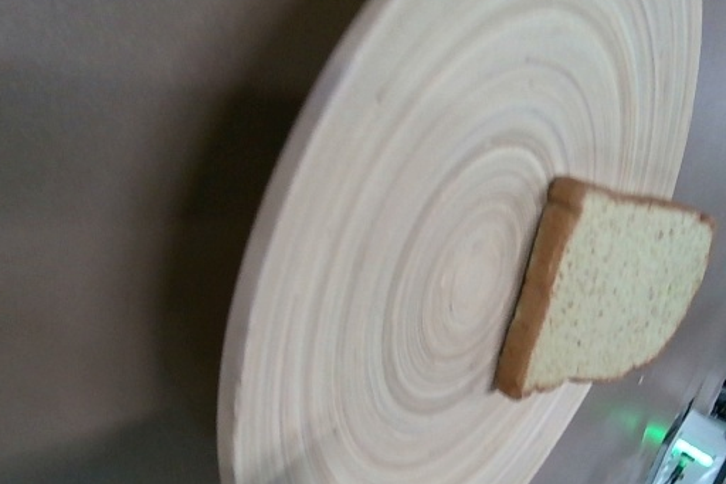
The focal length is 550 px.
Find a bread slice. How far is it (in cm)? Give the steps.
Pixel: (616, 268)
Edge pixels: (582, 381), (636, 196)
Span in pixels = √((636 - 582)² + (381 - 196)²) = 193 px
True span ≈ 10.6 cm
Depth = focal length · true span / span in pixels = 550 · 10.6 / 193 = 30.2 cm
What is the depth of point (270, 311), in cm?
12.8
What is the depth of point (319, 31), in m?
0.152
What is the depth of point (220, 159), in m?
0.145
